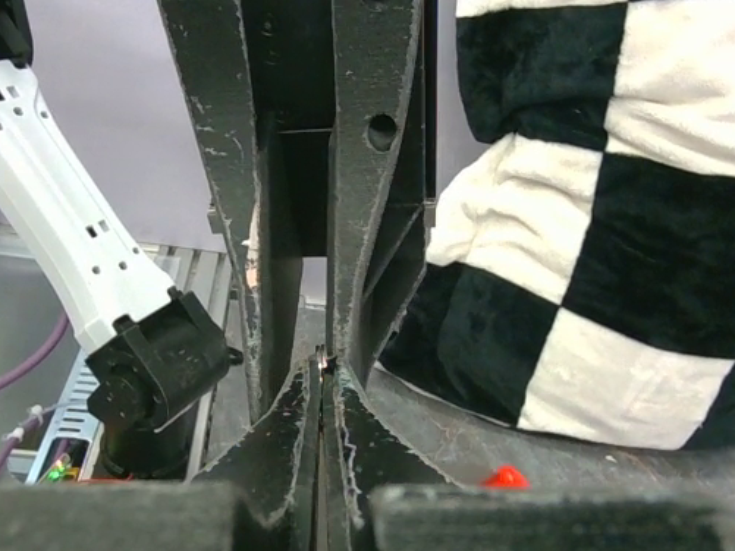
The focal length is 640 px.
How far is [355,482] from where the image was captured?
77 mm

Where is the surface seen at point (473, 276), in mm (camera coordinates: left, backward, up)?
(-98, -604, -1)

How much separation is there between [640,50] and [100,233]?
1.319ft

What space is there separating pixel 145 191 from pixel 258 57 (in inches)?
22.99

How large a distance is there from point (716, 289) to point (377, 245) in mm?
440

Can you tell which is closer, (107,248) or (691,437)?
(107,248)

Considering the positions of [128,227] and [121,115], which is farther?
[128,227]

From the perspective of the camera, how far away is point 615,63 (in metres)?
0.485

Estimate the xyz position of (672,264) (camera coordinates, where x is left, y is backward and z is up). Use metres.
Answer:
(-0.244, -0.523, 0.008)

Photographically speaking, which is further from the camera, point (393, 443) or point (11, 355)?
point (11, 355)

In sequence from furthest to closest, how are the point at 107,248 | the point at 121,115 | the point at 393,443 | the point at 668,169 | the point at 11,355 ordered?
1. the point at 121,115
2. the point at 11,355
3. the point at 668,169
4. the point at 107,248
5. the point at 393,443

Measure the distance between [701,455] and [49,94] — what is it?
2.482 feet

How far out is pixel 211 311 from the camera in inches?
26.39

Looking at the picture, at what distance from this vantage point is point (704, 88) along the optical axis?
1.554 ft

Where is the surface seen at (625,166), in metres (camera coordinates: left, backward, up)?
(-0.201, -0.512, 0.085)

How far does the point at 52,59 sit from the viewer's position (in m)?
0.620

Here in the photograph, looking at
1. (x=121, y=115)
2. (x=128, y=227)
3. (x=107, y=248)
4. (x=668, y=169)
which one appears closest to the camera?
(x=107, y=248)

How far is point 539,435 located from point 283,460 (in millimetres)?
575

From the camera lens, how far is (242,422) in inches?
21.77

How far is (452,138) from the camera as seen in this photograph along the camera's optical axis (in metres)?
0.701

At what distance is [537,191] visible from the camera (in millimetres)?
559

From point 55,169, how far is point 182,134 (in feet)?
0.932

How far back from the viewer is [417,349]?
2.055ft
